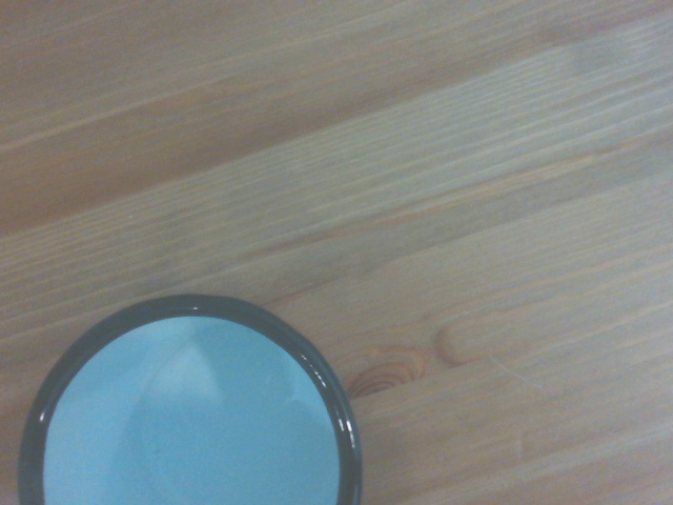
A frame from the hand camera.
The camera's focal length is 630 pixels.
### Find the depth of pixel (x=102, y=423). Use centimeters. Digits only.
23.0

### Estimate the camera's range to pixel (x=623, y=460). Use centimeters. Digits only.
23.1

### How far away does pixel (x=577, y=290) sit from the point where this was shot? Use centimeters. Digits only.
23.9

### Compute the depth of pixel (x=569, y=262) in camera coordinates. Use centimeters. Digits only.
24.1

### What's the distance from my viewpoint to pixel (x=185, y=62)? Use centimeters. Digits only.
26.4

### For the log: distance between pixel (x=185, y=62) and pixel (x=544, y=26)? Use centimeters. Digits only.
14.5

